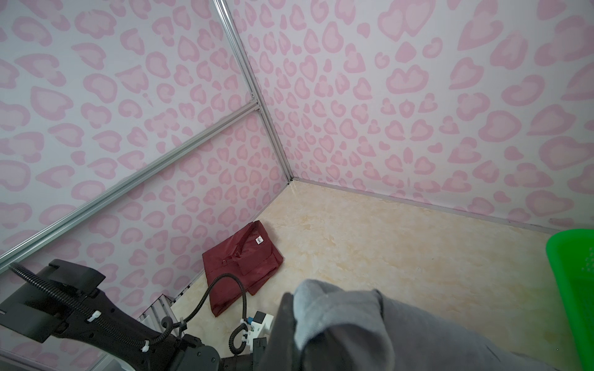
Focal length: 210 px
Query: i need the depth for pixel (490, 231)
In m, please. Answer in a sentence.
Result: The camera sees pixel (490, 231) at a depth of 0.546 metres.
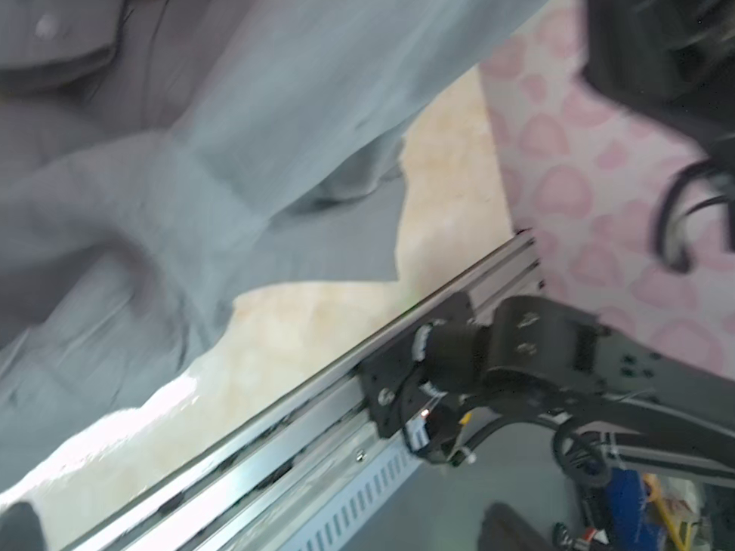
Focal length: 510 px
Query: i need the depth for pixel (387, 13)
In m, please. Answer in a sentence.
Result: The camera sees pixel (387, 13) at a depth of 0.181 metres.
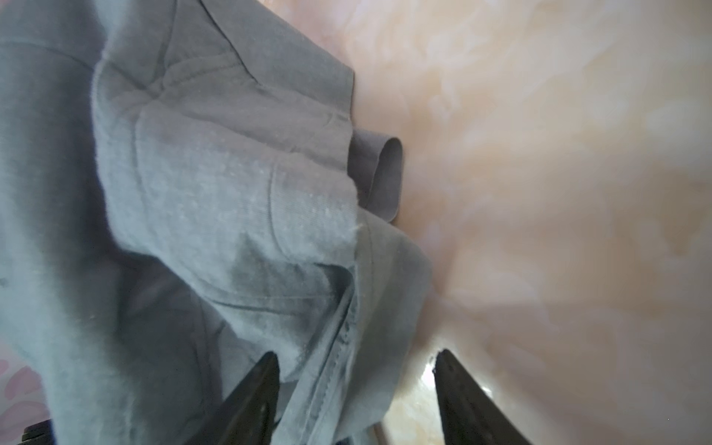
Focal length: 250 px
Query: i need the depth for pixel (160, 52)
In m, please. Answer in a sentence.
Result: The camera sees pixel (160, 52) at a depth of 0.089 metres.
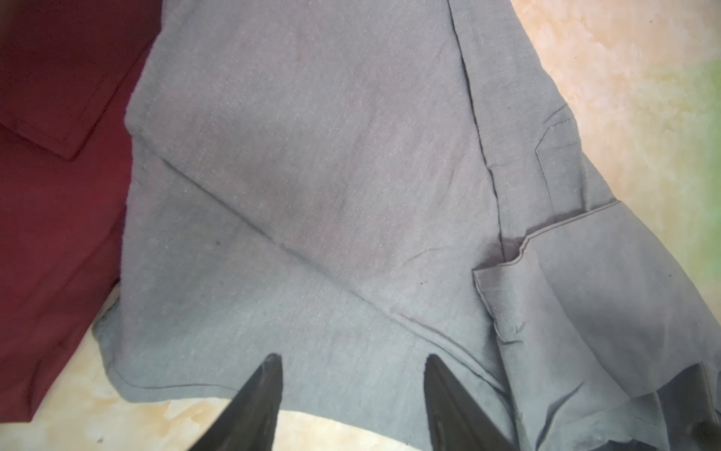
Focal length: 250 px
Query: i need the depth for pixel (333, 235)
In m, please. Answer in a sentence.
Result: The camera sees pixel (333, 235) at a depth of 0.184 metres.
